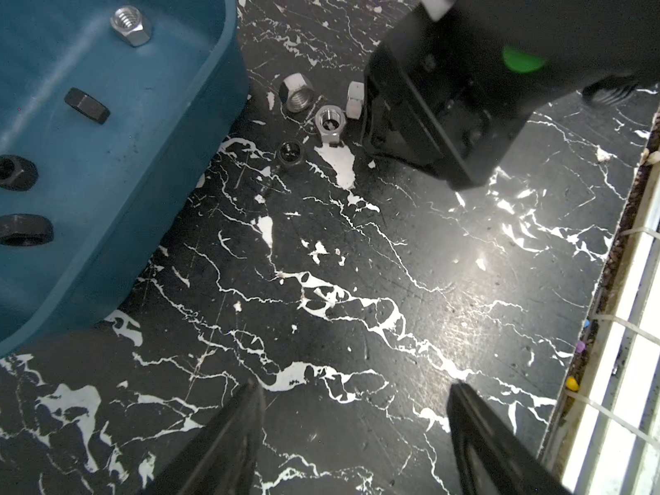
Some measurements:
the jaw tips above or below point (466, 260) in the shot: Below.
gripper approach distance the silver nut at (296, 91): 16.5 cm.
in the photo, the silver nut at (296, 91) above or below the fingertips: Above.
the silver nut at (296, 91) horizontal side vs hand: Left.
